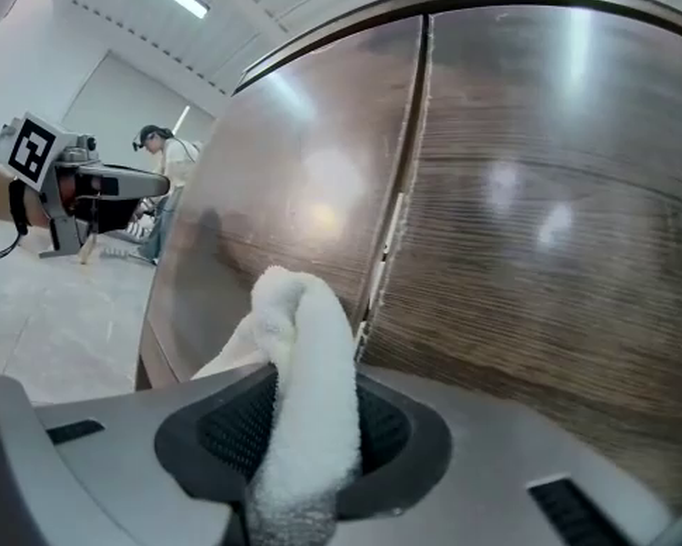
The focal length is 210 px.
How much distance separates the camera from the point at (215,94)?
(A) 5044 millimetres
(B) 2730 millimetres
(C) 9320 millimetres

B

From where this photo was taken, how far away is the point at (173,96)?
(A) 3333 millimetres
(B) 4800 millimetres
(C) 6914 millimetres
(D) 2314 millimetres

D

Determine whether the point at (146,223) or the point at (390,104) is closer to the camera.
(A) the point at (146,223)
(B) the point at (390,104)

B

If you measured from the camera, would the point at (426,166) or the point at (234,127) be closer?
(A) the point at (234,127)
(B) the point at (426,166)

B

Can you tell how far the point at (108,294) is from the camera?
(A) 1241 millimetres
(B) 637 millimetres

B

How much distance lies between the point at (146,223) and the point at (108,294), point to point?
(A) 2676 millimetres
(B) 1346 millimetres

A

